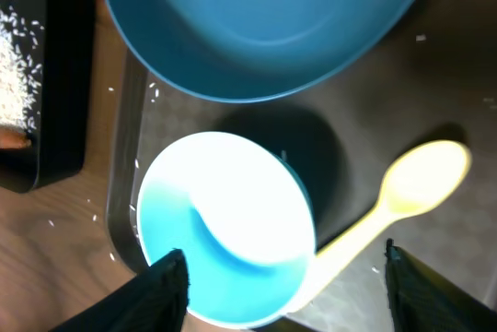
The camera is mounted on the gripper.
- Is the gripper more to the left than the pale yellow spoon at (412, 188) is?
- yes
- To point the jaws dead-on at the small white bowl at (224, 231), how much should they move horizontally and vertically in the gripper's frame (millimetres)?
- 43 millimetres left, 66 millimetres down
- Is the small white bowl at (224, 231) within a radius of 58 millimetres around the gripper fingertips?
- no
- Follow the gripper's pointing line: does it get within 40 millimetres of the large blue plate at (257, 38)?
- no
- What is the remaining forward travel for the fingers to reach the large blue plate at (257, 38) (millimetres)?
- around 149 millimetres
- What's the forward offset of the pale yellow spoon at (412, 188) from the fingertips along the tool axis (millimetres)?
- around 80 millimetres
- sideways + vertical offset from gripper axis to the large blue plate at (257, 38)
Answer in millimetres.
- 17 millimetres left, 65 millimetres up
